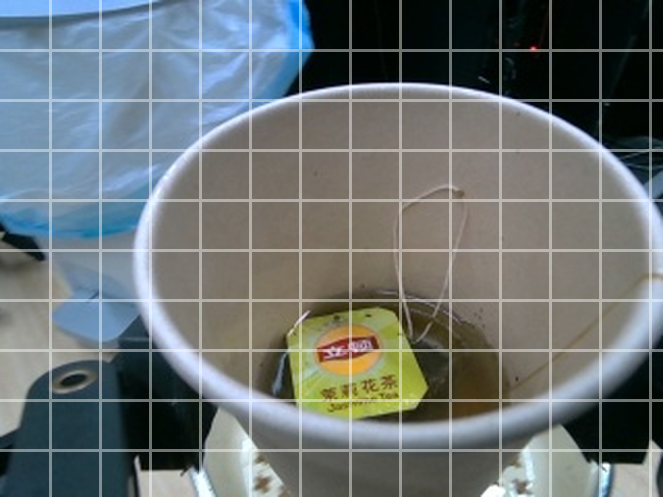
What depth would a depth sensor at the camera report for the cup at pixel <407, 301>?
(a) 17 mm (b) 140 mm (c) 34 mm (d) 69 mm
b

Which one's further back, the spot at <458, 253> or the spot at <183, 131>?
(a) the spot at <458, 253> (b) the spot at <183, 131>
b

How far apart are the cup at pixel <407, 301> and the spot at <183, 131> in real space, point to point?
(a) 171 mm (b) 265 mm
a

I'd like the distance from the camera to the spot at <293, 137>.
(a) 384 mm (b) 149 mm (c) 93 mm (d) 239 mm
c

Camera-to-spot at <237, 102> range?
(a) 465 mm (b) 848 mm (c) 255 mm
c

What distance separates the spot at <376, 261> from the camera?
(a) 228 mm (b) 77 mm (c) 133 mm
c

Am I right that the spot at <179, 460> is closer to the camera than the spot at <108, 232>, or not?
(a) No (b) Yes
b

